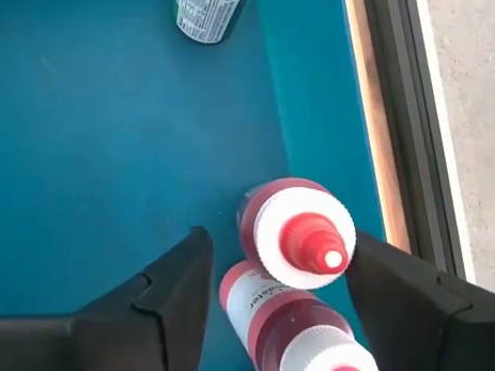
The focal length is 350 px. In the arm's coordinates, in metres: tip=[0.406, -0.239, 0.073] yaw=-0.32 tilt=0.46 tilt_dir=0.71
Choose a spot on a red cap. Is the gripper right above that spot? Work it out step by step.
Red cap: pixel (311, 242)
Where the gripper would land: (278, 239)
Offset right in the image ≈ 0.000 m
Offset up in the image ≈ 0.003 m
Image right, in the arm's axes = (cos(yaw), sin(yaw)) = (cos(-0.32), sin(-0.32)) = (0.949, -0.315)
Image up, in the arm's axes = (-sin(yaw), cos(yaw)) = (0.315, 0.949)
Move = offset right * image right + offset up * image up = 0.000 * (0.949, -0.315) + 0.003 * (0.315, 0.949) = (0.001, 0.003) m
Target = tip + move = (0.406, -0.239) + (0.001, 0.003) = (0.407, -0.236) m
Distance to move = sqrt(0.001^2 + 0.003^2) = 0.003 m
Lined up (within 0.02 m)? 0.003 < 0.02, so yes
